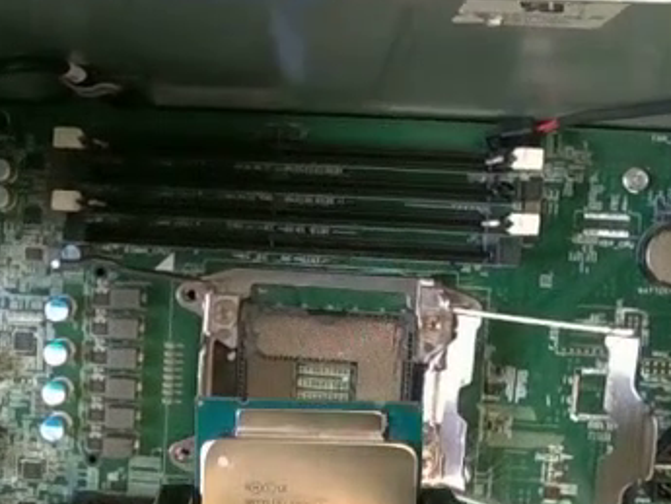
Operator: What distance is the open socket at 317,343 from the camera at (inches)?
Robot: ~10.2 inches.
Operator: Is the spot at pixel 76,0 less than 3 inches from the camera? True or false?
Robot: False.
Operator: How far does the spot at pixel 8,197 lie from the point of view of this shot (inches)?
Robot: ~10.1 inches.
